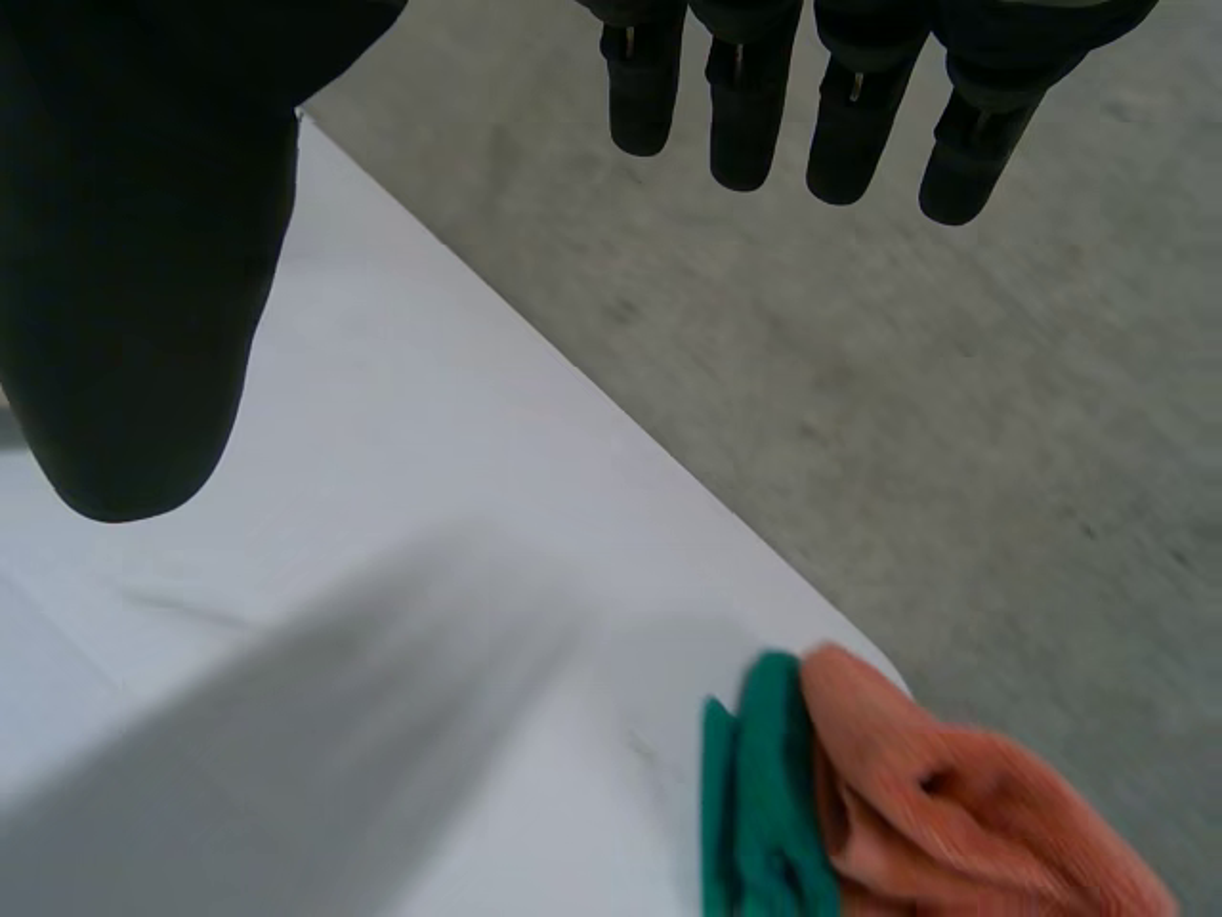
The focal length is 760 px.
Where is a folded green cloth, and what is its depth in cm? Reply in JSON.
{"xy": [755, 820], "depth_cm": 32.3}
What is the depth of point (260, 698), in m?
0.253
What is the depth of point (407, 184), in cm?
73.8
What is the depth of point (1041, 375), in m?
0.628
